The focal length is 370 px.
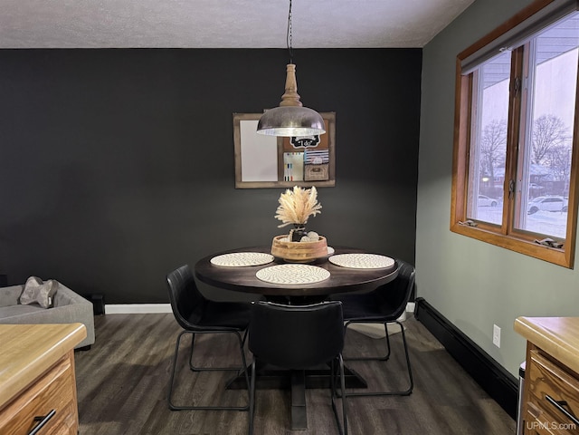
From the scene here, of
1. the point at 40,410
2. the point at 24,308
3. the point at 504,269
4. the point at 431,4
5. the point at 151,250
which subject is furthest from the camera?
the point at 151,250

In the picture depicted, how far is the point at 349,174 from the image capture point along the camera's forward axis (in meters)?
3.51

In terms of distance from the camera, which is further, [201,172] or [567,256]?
[201,172]

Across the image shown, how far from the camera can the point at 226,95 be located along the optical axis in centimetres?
343

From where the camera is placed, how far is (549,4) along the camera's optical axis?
1.71 metres

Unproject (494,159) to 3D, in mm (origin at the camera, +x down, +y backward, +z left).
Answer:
(-375, -2400, -1338)

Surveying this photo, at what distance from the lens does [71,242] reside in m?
3.54

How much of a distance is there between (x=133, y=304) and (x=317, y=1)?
3.09 metres

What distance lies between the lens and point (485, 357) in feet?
7.56

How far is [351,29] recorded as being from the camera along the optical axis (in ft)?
9.74

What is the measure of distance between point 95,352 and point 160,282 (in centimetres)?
90

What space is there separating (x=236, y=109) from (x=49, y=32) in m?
1.59

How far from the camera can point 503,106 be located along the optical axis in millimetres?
2277

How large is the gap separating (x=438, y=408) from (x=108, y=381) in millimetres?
2047

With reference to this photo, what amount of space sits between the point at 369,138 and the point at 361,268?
5.83 feet

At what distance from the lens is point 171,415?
203 centimetres

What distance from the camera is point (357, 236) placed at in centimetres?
358

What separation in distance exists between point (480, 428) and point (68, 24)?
3832 mm

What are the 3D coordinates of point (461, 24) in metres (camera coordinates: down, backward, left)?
(-1.38, -2.64, -1.24)

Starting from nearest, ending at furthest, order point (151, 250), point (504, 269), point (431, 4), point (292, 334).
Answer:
point (292, 334), point (504, 269), point (431, 4), point (151, 250)

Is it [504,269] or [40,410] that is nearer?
[40,410]

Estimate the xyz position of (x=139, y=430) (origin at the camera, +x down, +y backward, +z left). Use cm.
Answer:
(111, -192, 78)

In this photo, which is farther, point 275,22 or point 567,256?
point 275,22
